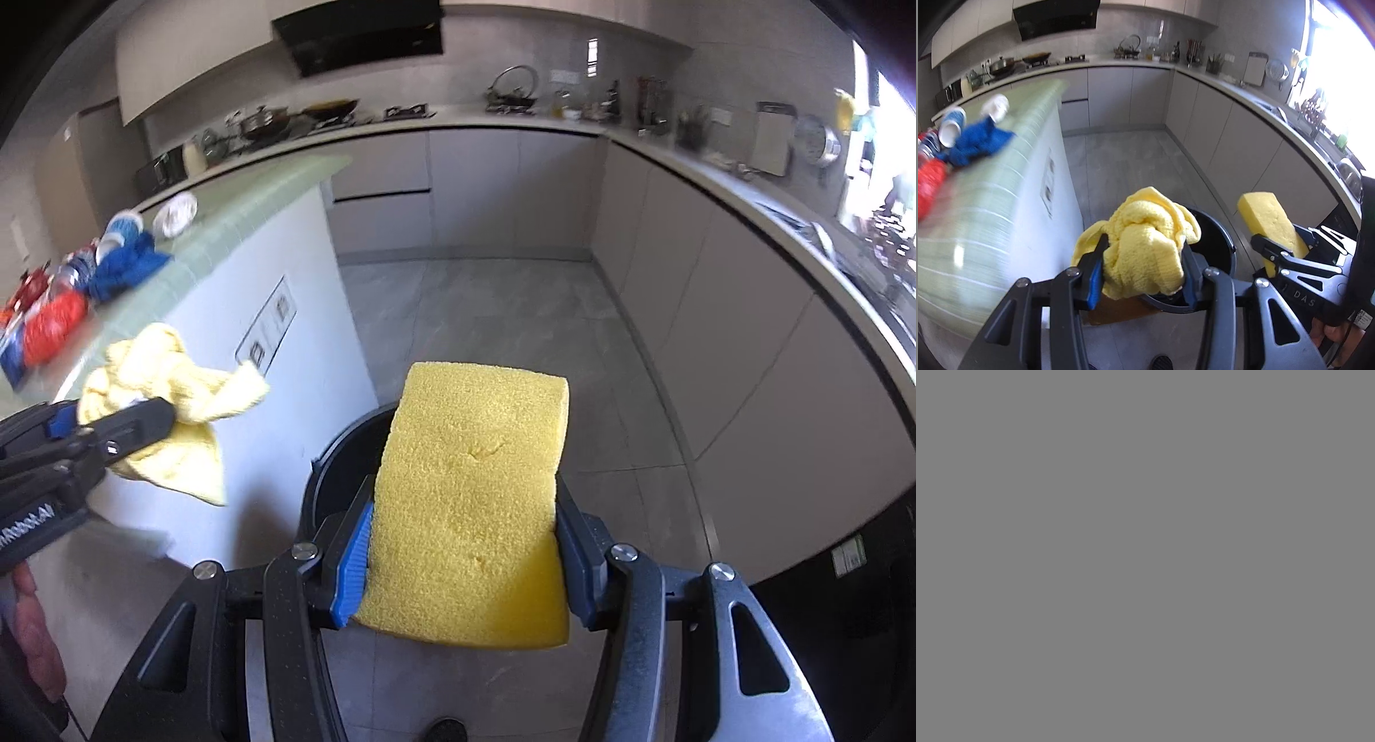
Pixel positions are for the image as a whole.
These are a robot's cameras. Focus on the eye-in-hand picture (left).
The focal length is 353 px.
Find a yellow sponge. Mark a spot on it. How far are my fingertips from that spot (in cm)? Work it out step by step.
Where the fingertips would meet: pixel (464, 490), depth: about 12.9 cm
Yellow sponge: pixel (474, 502), depth: about 10.0 cm
Forward = object depth - fingertip depth = 10.0 - 12.9 = -2.9 cm
Right of the fingertips: about 0.3 cm
Down from the fingertips: about -0.5 cm
Total distance = sqrt(forward^2 + right^2 + down^2) = sqrt((-2.9)^2 + 0.3^2 + (-0.5)^2) = 3.0 cm
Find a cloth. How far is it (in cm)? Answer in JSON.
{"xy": [166, 393], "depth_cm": 11.0}
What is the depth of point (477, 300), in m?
1.60
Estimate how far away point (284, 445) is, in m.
0.51
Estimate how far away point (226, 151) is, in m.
1.52
